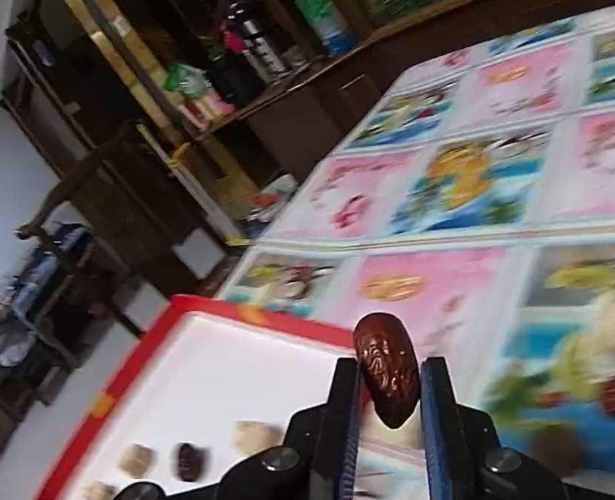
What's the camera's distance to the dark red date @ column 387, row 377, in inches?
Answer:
4.4
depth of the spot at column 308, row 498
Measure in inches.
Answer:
2.7
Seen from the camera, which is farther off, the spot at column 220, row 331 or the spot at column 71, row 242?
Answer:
spot at column 71, row 242
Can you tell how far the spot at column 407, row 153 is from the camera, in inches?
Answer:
17.7
